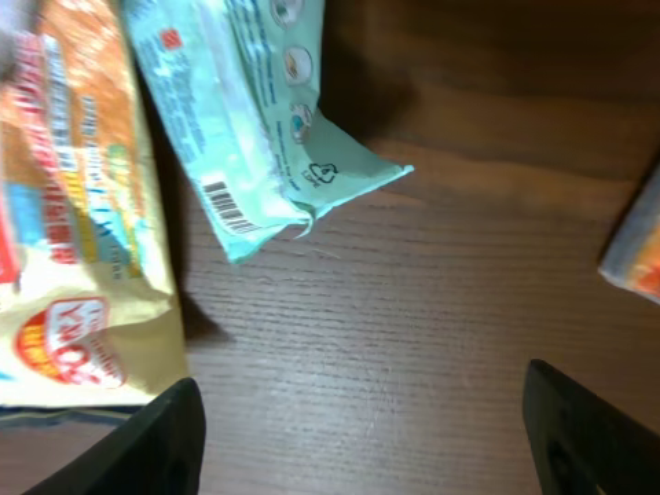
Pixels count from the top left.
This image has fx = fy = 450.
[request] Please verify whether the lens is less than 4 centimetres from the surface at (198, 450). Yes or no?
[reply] No
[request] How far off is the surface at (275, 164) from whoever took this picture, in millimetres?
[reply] 141
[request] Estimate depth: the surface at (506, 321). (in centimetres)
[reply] 19.1
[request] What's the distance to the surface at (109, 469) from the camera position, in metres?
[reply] 0.063
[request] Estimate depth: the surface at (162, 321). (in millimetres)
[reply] 188
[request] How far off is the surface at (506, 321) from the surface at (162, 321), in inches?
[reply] 5.8
